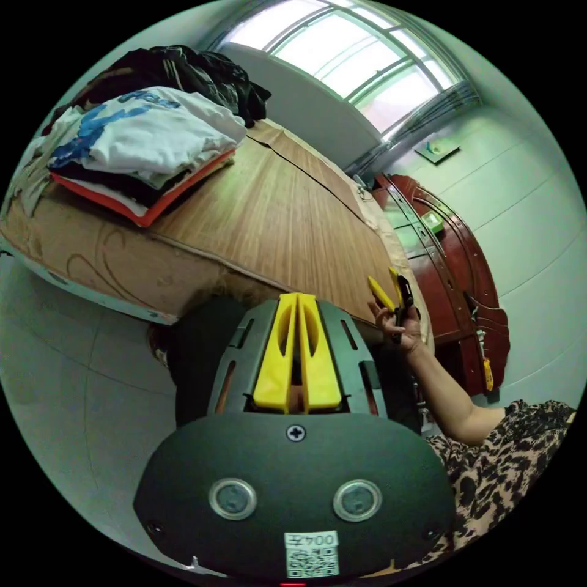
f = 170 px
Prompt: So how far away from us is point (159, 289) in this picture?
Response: ~24.2 centimetres

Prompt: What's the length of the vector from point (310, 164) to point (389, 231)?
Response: ~79.9 centimetres

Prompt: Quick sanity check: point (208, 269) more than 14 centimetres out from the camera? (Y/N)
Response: Y

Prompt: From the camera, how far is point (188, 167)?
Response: ~19.7 centimetres

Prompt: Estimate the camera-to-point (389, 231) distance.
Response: ~121.6 centimetres

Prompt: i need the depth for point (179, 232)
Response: ~24.2 centimetres

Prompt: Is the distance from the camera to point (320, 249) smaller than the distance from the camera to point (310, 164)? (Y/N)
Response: Y

